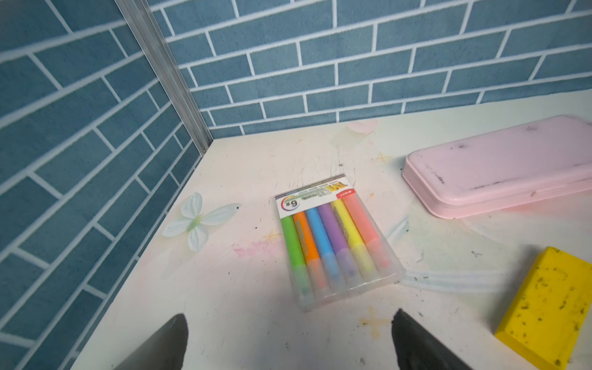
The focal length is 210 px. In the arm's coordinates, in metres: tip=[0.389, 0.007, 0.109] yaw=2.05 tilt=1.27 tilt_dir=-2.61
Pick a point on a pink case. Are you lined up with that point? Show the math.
Pink case: pixel (500, 167)
Going straight down, the gripper lands at: (312, 362)
Error right in the image ≈ 0.211 m
Error up in the image ≈ 0.141 m
Image right, in the arm's axes = (cos(yaw), sin(yaw)) = (cos(2.05), sin(2.05)) = (-0.461, 0.887)
Image up, in the arm's axes = (-sin(yaw), cos(yaw)) = (-0.887, -0.461)
Move = error right × image right + error up × image up = 0.211 × (-0.461, 0.887) + 0.141 × (-0.887, -0.461) = (-0.222, 0.122) m
New position = tip + move = (0.389, 0.007) + (-0.222, 0.122) = (0.167, 0.129) m
Length of the move = √((-0.222)² + 0.122²) = 0.253 m
Lined up (within 0.02 m)? 0.253 ≥ 0.02, so no
